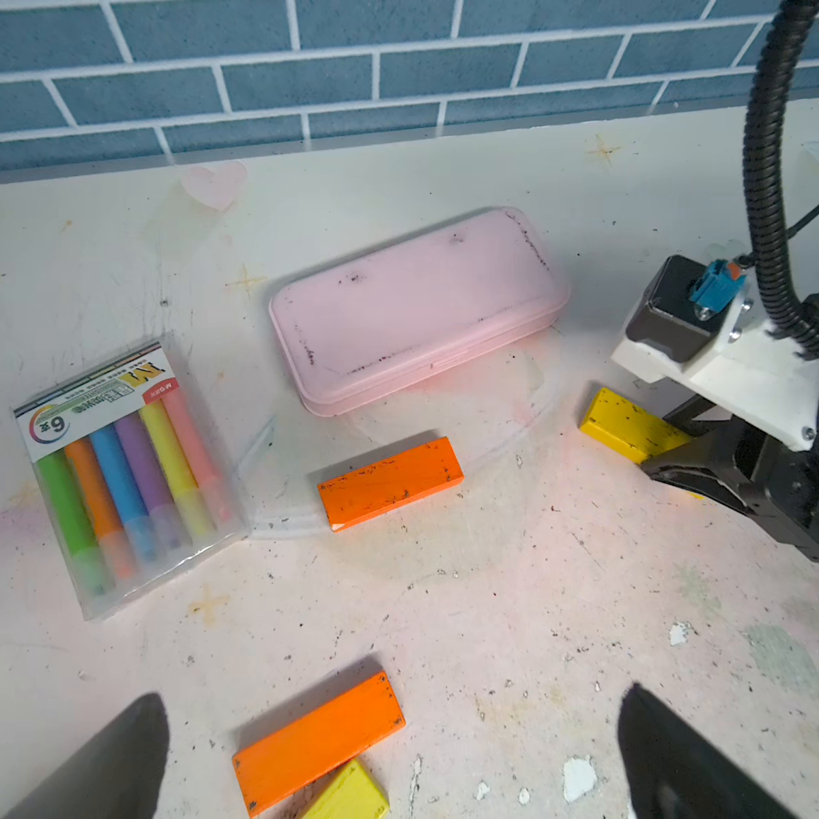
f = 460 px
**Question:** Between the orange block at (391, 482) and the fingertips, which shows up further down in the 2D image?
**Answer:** the fingertips

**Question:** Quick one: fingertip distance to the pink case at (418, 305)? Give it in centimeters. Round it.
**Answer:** 25 cm

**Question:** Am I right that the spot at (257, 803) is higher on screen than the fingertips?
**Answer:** no

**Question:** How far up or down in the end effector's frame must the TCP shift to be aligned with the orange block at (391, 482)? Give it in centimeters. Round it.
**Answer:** 7 cm down

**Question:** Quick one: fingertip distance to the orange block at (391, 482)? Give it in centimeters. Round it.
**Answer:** 19 cm

